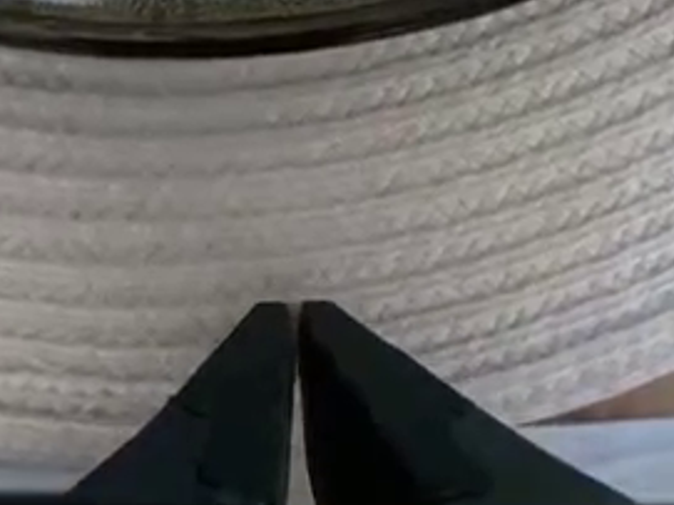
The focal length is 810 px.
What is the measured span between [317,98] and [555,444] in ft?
0.194

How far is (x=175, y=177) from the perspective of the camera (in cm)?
10.2

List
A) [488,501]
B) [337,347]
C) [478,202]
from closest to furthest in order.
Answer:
[488,501], [337,347], [478,202]

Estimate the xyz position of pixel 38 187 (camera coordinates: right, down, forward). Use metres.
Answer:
(-0.038, -0.008, 0.099)

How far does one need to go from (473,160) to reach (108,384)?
0.057 m

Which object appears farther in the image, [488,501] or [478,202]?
[478,202]

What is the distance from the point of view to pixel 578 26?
0.352ft

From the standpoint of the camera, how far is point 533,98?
4.27 inches

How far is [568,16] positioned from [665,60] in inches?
0.58

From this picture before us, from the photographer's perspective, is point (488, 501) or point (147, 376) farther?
point (147, 376)

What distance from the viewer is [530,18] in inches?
4.17

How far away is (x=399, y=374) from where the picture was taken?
0.081 meters

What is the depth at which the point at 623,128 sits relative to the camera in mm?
112

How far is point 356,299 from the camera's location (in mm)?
110

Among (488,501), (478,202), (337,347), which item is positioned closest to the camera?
(488,501)

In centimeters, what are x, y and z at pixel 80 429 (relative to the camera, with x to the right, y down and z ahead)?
(-3.5, 2.4, 10.7)

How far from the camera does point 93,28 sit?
0.317ft

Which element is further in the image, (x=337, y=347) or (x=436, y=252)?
(x=436, y=252)

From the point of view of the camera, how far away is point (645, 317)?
0.388 feet

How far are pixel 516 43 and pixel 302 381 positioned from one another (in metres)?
0.055

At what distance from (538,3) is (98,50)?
57 millimetres

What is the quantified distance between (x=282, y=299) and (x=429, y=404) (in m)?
0.037

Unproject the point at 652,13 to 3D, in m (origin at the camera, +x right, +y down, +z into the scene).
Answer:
(0.040, -0.031, 0.109)
